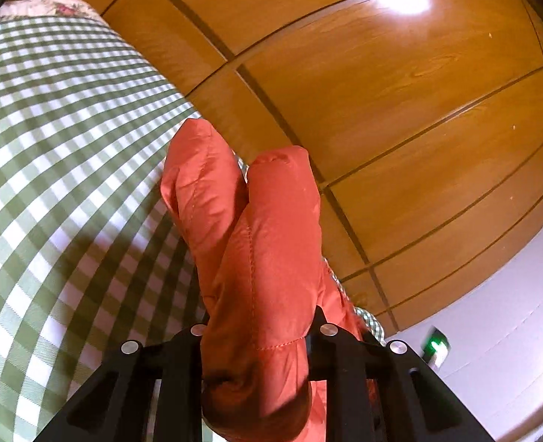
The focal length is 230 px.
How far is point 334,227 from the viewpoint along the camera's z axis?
2.333ft

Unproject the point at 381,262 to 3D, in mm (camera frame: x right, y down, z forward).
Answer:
(419, 153, 793)

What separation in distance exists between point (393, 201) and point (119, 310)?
28.63 inches

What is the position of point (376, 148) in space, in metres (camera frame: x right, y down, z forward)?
(0.284, -0.197, 0.554)

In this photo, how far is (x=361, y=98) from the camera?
0.478 m

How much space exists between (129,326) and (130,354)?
0.086 m

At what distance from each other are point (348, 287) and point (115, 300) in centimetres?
89.6

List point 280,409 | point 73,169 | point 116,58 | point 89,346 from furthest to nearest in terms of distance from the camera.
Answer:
point 116,58 → point 73,169 → point 89,346 → point 280,409

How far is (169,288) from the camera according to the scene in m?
0.179

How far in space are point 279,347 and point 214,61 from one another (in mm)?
556

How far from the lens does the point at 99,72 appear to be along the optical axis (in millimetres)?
206

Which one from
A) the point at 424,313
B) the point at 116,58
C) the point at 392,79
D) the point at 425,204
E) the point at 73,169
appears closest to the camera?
the point at 73,169

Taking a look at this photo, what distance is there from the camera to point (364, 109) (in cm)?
49.5

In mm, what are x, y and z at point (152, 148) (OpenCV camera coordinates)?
(-143, -88, 241)

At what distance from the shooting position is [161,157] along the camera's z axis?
250mm

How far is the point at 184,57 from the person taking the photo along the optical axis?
0.407 meters

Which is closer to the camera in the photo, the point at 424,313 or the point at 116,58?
the point at 116,58

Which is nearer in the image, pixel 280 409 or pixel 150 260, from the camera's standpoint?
pixel 280 409

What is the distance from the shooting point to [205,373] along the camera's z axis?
66mm

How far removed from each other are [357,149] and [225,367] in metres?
0.601

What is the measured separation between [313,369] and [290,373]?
0.034ft

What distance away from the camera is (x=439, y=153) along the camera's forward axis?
1.793 ft

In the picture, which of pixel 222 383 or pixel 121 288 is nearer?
pixel 222 383
